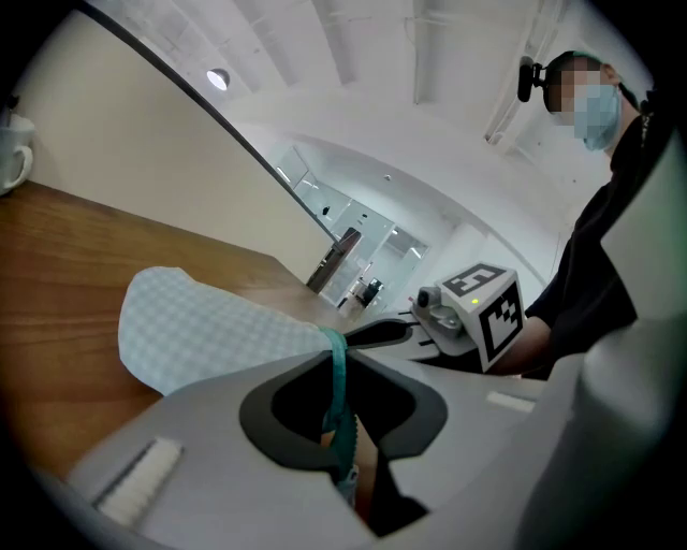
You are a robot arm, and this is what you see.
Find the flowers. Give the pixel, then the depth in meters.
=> I can't tell, because I don't see any flowers.
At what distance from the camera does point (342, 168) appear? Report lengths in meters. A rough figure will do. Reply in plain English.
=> It's roughly 3.8 metres from the lens.
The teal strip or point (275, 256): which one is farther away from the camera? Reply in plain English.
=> That's point (275, 256).
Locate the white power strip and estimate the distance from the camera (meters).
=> I can't answer that: there isn't a white power strip in the photo.
